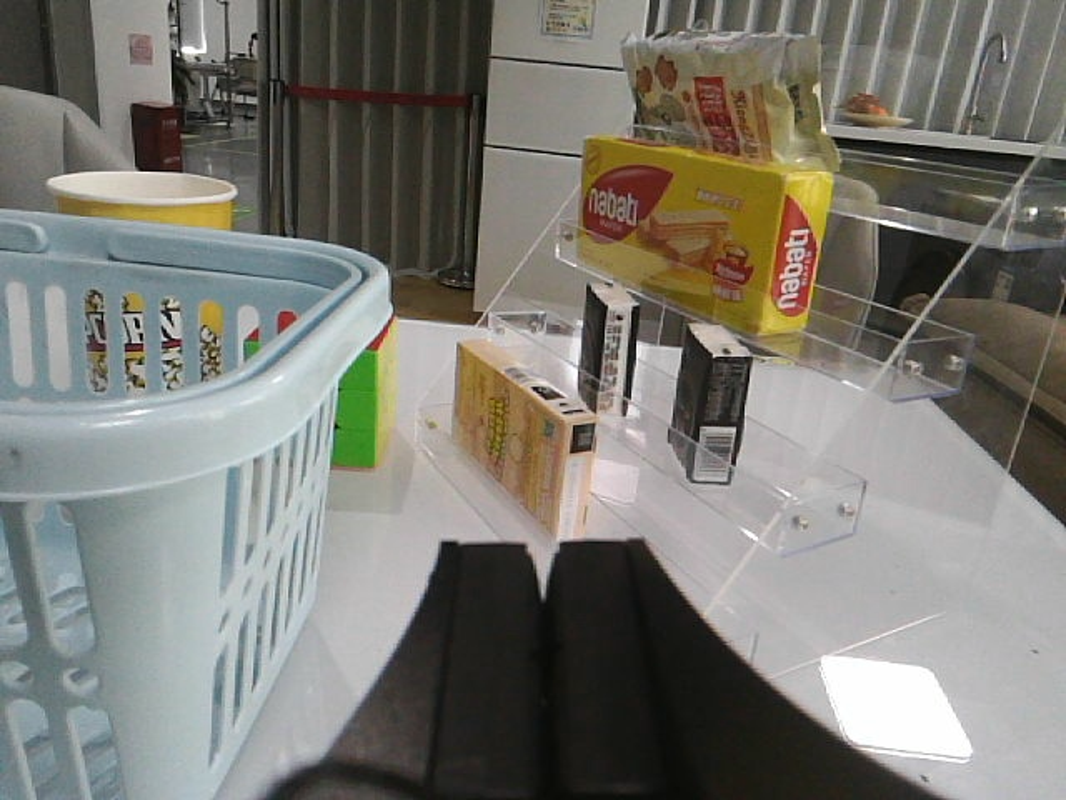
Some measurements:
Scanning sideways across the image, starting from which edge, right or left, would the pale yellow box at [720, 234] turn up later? Left.
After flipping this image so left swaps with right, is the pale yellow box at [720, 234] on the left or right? Left.
